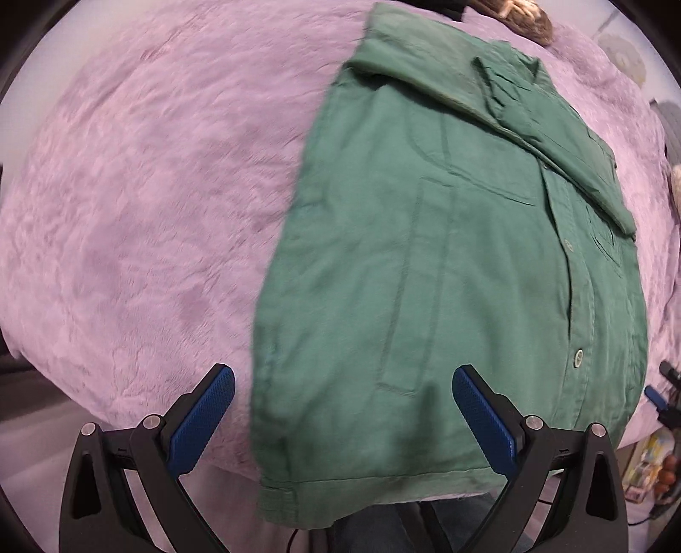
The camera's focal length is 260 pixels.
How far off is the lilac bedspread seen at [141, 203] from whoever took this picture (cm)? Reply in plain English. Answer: Maybe 13.3 cm.
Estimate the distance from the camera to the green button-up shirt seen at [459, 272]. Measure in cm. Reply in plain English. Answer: Estimated at 14.1 cm.
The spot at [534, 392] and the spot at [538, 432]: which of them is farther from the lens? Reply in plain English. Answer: The spot at [534, 392], it's more distant.
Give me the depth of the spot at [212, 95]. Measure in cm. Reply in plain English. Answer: Roughly 16.2 cm.
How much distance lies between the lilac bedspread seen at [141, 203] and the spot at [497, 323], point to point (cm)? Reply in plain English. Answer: The distance is about 24.0 cm.
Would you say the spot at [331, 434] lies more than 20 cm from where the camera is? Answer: No
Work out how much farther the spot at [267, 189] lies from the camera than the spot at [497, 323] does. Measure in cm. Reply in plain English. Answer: About 2.1 cm further away.
